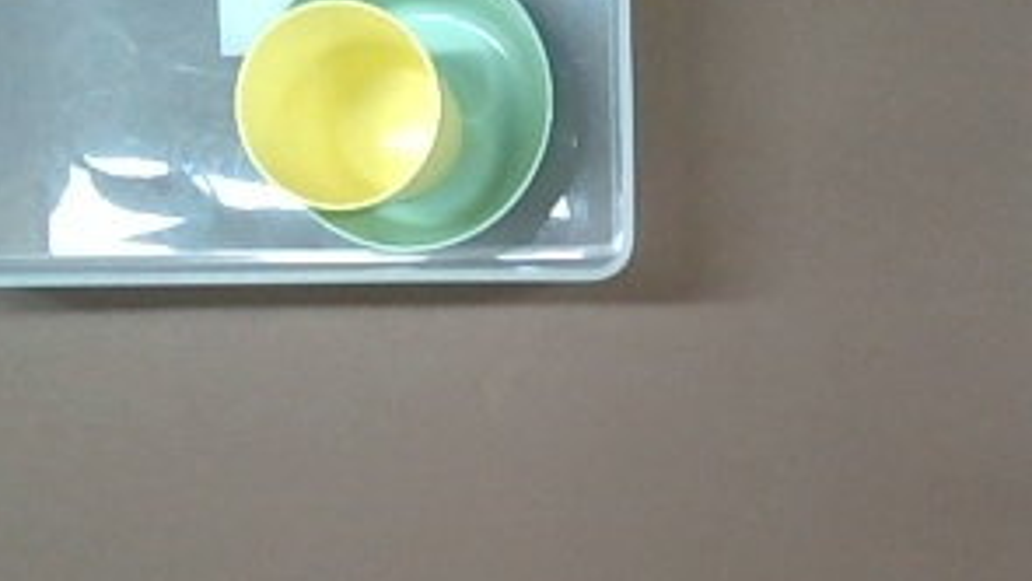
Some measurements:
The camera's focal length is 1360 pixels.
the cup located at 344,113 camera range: 52 cm
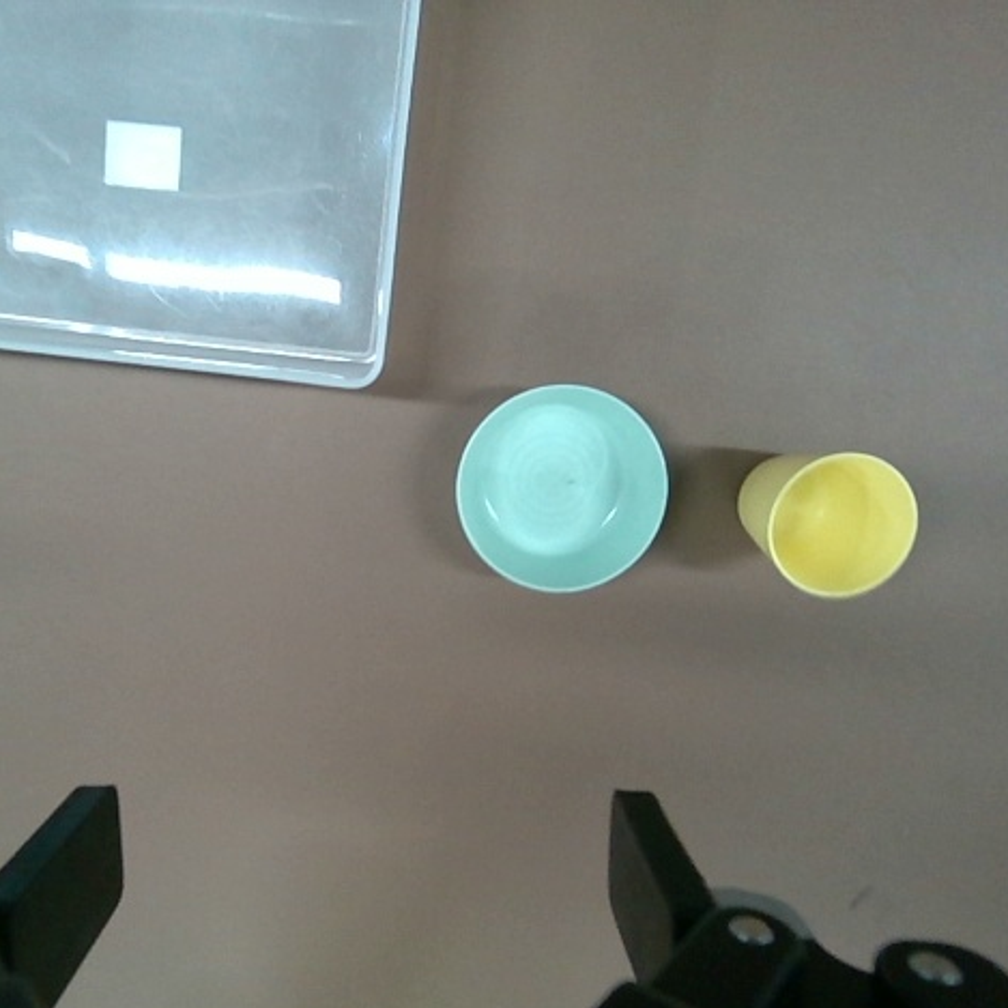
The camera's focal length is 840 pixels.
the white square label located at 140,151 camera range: 49 cm
